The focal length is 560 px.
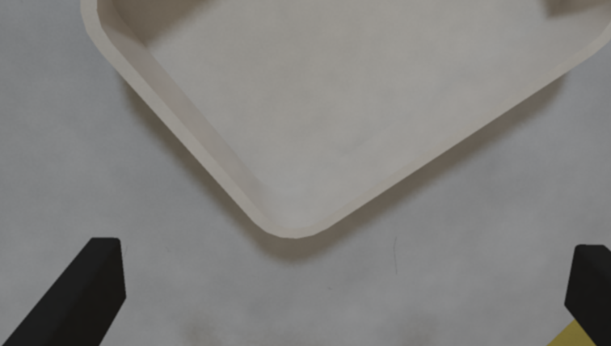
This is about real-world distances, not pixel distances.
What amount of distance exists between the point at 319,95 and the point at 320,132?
17 mm

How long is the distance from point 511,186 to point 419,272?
0.213 ft

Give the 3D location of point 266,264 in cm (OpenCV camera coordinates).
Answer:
(-1.9, 4.6, 27.8)

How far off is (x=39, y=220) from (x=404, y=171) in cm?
15.9

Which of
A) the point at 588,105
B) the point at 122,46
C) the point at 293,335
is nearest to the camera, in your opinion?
the point at 122,46

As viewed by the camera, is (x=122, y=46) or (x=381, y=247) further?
(x=381, y=247)

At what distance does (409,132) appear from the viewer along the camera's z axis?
23.7 cm

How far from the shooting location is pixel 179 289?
27.5cm

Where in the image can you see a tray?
(339, 73)

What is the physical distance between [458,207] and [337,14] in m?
0.12

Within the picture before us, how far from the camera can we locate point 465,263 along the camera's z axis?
301 millimetres

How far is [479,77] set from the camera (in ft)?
0.78

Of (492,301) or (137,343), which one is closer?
(137,343)

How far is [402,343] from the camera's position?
0.32 m

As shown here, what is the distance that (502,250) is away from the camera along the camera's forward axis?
0.30 m

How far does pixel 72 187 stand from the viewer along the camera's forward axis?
0.784 feet

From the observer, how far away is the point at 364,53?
0.23 m

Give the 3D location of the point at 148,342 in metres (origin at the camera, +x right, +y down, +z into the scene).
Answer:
(-0.081, 0.087, 0.287)
